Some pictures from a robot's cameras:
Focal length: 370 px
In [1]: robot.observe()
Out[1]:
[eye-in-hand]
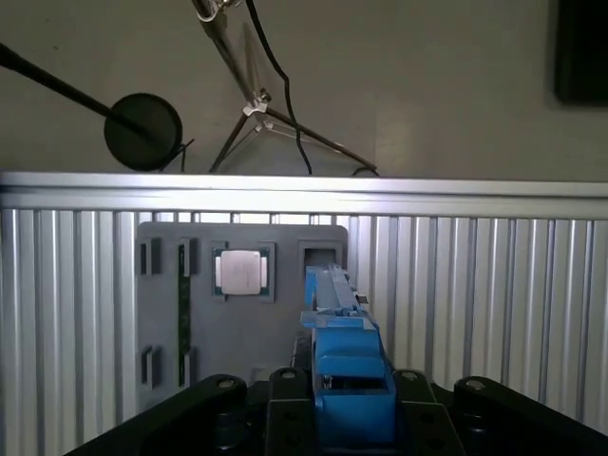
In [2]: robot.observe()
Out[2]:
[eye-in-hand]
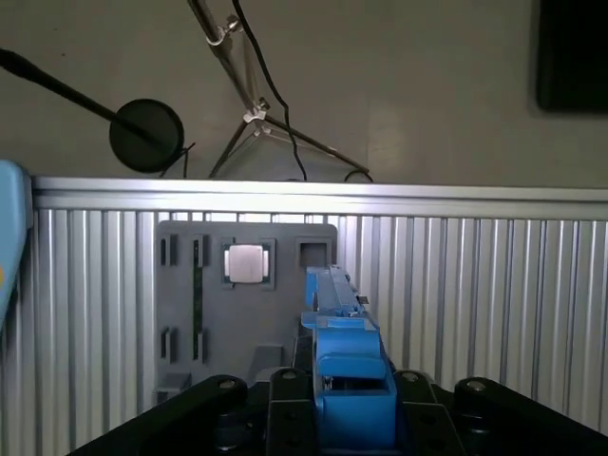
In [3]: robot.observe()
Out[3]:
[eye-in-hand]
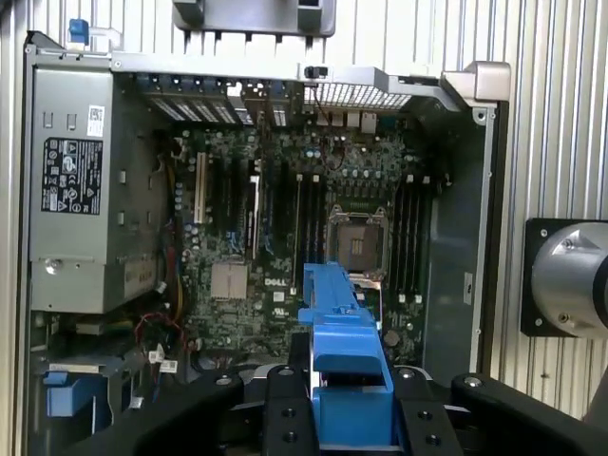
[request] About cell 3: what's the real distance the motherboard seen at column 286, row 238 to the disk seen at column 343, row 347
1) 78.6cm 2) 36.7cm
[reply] 2) 36.7cm
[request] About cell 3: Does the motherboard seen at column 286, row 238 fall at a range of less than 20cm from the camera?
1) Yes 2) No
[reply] 2) No
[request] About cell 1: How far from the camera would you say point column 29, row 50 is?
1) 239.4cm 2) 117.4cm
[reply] 2) 117.4cm
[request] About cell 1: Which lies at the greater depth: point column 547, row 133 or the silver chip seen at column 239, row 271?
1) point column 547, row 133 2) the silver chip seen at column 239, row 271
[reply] 1) point column 547, row 133
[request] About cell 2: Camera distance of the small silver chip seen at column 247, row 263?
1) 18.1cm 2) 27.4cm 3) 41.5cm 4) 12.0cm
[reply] 3) 41.5cm
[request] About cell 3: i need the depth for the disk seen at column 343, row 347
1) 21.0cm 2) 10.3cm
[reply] 2) 10.3cm
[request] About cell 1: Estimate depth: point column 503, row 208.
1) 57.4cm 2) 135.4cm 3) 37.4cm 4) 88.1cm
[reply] 3) 37.4cm
